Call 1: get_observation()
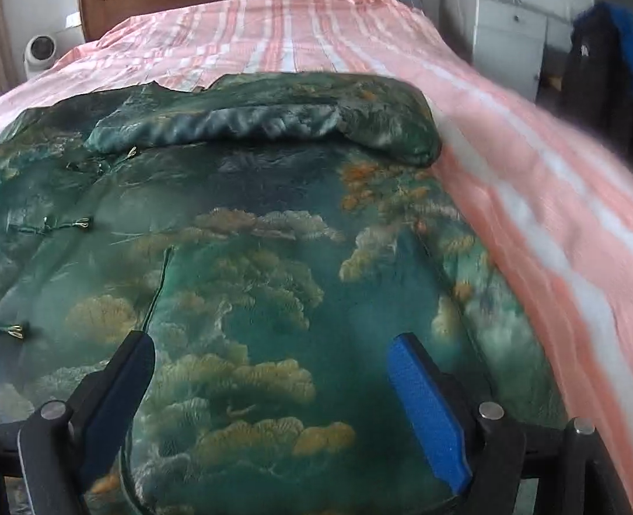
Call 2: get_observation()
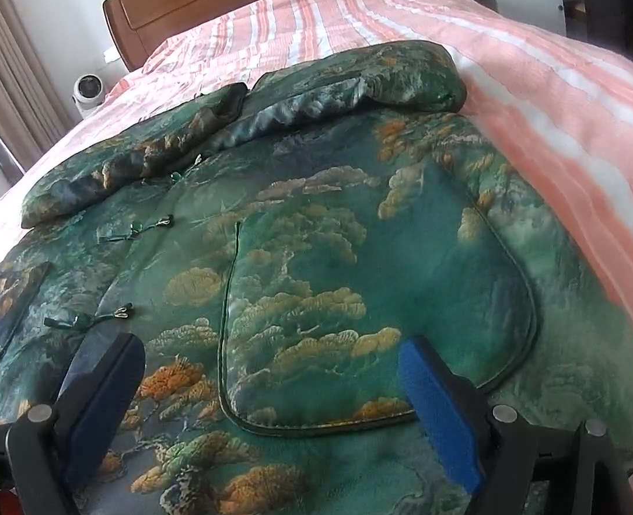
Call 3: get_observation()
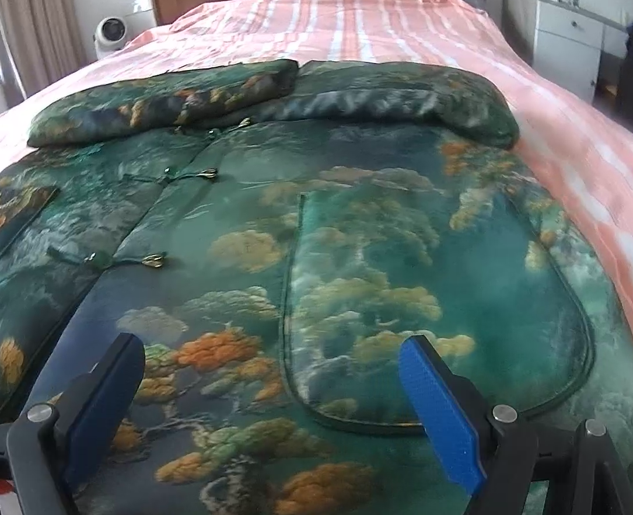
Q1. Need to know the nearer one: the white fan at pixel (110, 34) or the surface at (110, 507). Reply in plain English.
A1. Of the white fan at pixel (110, 34) and the surface at (110, 507), the one in front from the camera's view is the surface at (110, 507).

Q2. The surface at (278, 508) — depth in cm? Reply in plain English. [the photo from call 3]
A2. Along the camera's viewing axis, the surface at (278, 508) is 10.3 centimeters out.

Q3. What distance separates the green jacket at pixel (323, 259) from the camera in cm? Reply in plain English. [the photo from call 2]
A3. Seen from the camera, the green jacket at pixel (323, 259) lies at a depth of 19.3 centimeters.

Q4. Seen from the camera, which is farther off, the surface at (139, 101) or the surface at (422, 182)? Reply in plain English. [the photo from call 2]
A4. Out of the surface at (139, 101) and the surface at (422, 182), the one further from the camera is the surface at (139, 101).

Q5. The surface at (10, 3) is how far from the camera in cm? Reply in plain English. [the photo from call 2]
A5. The depth of the surface at (10, 3) is 124.9 centimeters.

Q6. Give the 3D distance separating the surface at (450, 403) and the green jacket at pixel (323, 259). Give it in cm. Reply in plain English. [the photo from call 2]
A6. The Euclidean distance from the surface at (450, 403) to the green jacket at pixel (323, 259) measures 12.3 centimeters.

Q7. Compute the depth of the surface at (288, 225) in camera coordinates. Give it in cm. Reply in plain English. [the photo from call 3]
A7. In camera coordinates, the surface at (288, 225) has a depth of 20.6 centimeters.

